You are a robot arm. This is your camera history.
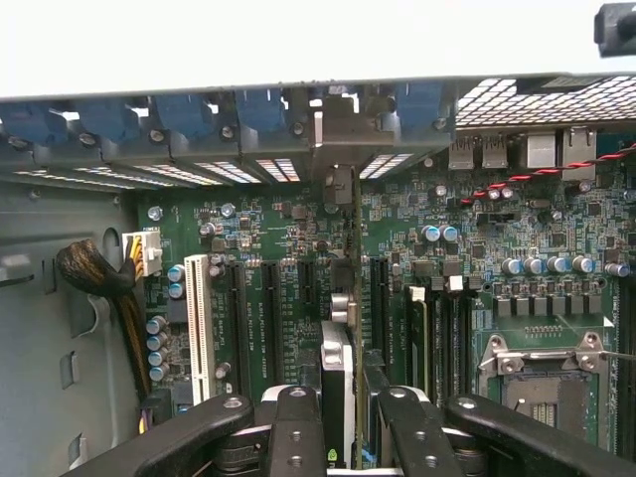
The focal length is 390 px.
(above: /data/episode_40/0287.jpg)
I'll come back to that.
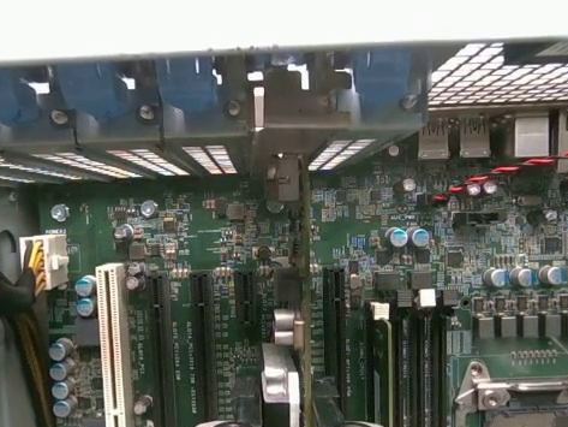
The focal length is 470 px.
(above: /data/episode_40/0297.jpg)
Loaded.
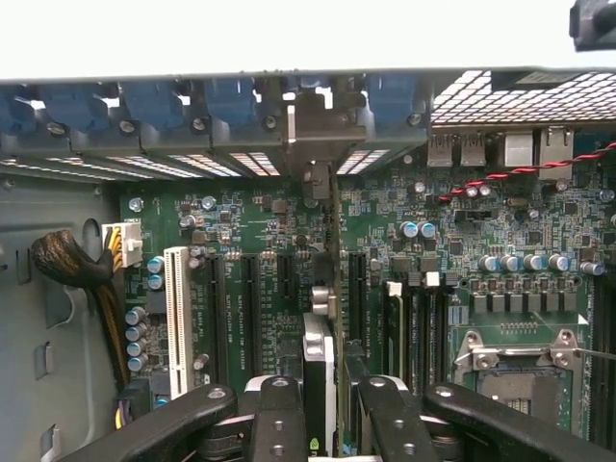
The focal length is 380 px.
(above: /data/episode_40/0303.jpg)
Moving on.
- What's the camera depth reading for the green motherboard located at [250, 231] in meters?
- 0.218 metres
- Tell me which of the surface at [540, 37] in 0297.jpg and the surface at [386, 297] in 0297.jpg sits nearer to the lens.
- the surface at [540, 37] in 0297.jpg
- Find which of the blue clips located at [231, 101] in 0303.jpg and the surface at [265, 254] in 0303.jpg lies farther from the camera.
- the surface at [265, 254] in 0303.jpg
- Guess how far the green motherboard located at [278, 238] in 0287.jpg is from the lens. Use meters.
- 0.223 metres
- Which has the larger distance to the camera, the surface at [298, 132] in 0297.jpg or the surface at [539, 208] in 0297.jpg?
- the surface at [539, 208] in 0297.jpg
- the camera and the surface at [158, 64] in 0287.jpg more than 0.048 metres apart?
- yes
